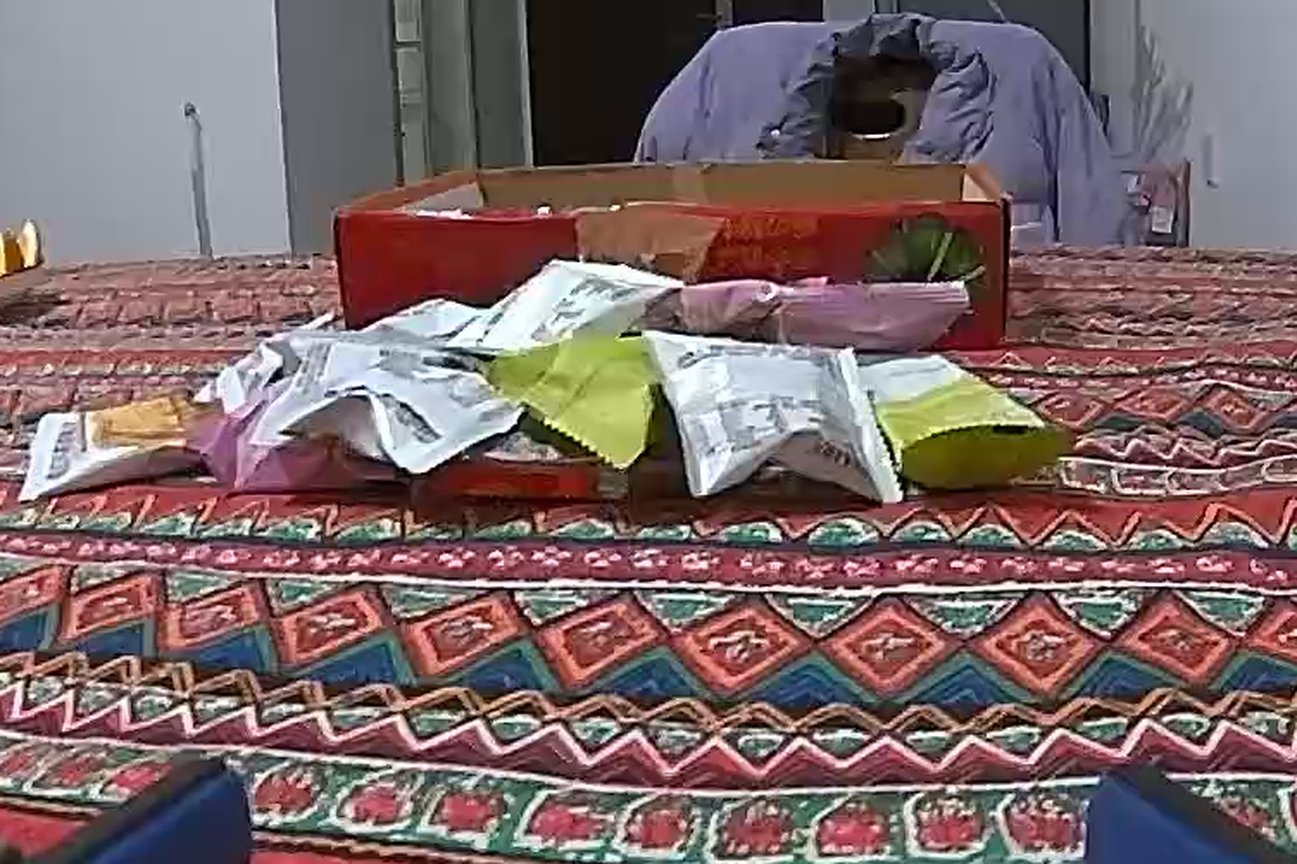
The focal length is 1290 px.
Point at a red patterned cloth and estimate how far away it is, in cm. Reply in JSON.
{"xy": [702, 802], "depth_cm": 23.7}
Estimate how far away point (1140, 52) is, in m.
2.45
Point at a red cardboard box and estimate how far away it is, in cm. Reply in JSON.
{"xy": [473, 233], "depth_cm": 59.8}
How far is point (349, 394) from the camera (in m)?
0.40
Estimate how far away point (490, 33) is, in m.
4.63
